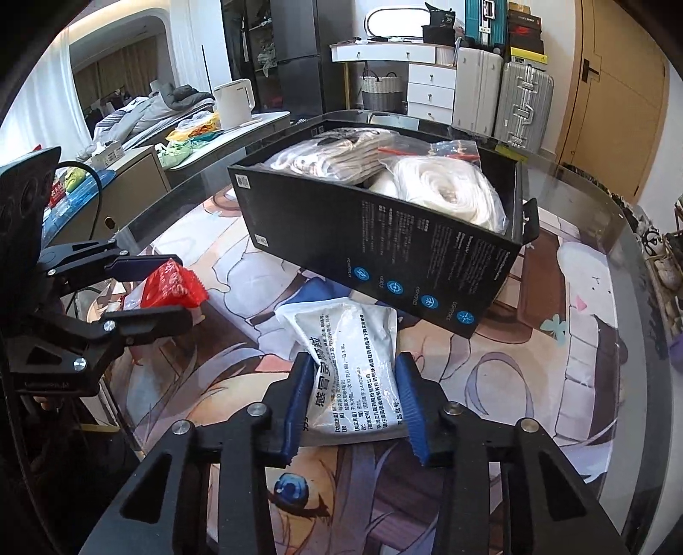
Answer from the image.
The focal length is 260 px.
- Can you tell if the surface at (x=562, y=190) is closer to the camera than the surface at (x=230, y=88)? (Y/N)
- Y.
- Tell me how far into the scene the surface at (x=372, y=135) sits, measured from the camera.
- It's about 15.6 cm away.
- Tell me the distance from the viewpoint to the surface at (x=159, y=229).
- About 24.1 cm.
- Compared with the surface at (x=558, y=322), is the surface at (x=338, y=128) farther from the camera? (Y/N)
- Y.
